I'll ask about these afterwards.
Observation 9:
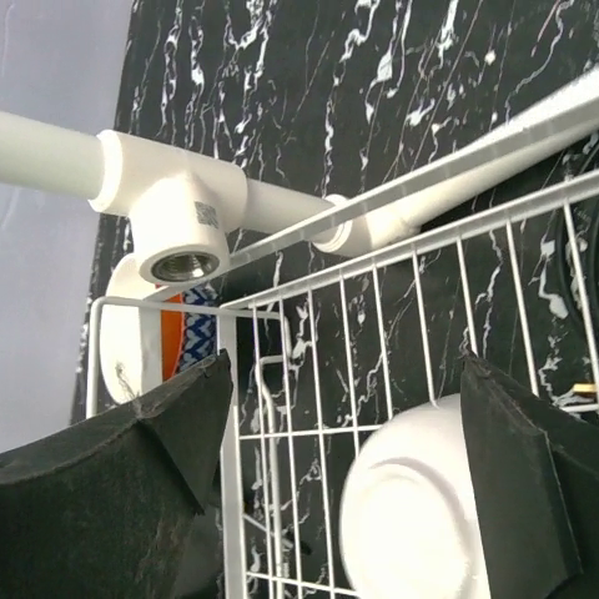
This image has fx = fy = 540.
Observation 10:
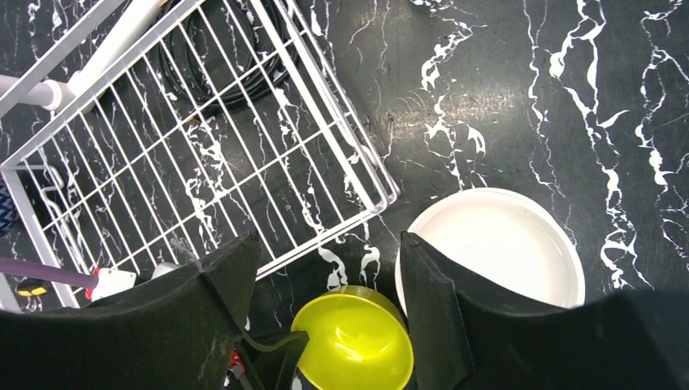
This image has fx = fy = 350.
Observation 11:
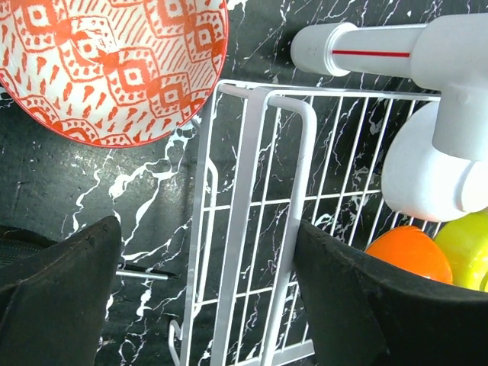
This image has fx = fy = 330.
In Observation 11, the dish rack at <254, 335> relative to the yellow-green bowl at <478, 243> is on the left.
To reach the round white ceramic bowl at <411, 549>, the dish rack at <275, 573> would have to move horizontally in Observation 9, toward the right.
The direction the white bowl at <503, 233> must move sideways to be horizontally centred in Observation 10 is left.
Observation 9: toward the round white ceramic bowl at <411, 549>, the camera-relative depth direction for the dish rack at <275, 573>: closer
